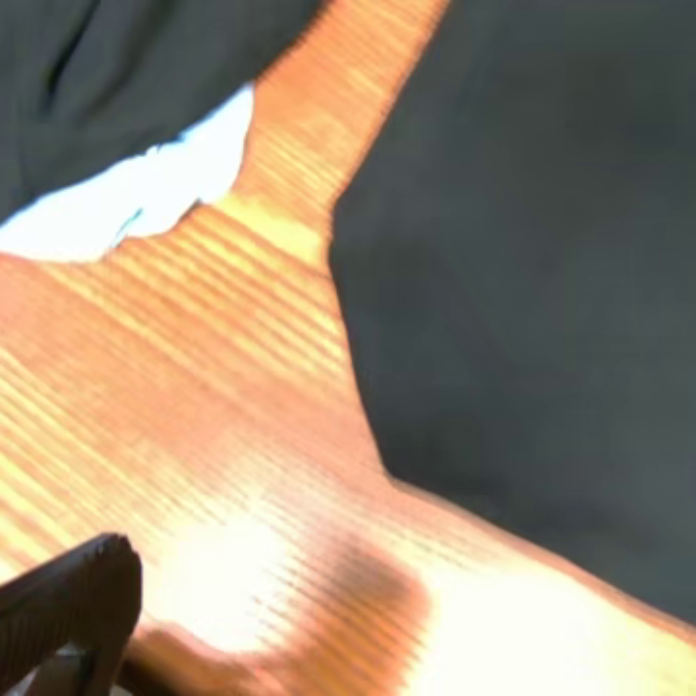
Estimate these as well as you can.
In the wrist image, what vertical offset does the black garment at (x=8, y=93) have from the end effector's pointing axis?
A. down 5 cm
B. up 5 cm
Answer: B
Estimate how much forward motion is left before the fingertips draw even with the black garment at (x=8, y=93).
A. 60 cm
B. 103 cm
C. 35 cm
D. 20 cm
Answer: D
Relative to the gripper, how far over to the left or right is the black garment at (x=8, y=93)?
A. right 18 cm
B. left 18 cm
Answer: B
